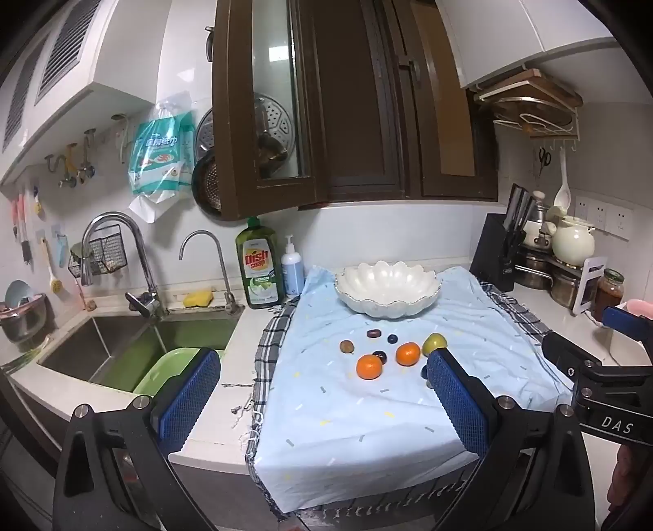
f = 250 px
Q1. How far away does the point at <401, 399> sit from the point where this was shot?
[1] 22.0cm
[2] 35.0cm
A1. 2

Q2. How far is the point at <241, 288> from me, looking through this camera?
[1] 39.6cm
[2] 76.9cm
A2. 2

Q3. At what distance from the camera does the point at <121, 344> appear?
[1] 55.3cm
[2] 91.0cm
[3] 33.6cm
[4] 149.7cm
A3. 1

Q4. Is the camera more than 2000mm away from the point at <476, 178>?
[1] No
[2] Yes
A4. 1

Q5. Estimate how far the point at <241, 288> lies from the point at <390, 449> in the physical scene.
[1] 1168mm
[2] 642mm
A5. 2

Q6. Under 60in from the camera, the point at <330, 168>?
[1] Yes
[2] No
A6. 1

